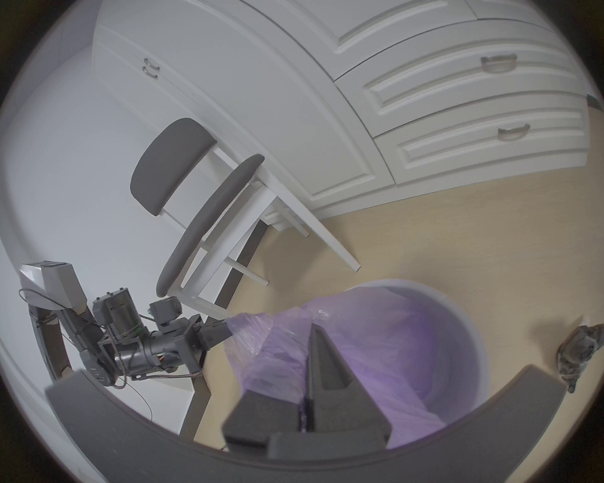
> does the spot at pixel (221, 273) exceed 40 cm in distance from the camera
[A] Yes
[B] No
[A]
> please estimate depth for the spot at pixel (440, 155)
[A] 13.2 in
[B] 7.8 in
[A]
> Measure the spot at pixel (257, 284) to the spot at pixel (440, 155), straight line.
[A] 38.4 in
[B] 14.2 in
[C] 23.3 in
[A]
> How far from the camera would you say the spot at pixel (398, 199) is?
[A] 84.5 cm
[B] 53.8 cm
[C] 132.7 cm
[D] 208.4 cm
[B]
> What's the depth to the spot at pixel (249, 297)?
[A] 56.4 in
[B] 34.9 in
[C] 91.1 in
[B]
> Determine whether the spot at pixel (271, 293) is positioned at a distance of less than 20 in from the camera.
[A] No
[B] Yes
[A]
